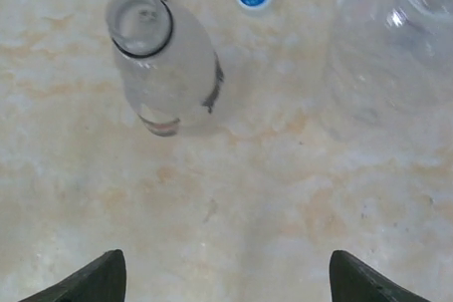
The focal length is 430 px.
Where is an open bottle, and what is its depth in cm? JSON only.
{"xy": [165, 66], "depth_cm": 21.2}
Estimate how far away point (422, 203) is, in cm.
32.7
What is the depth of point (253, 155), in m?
0.34
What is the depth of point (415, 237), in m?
0.33
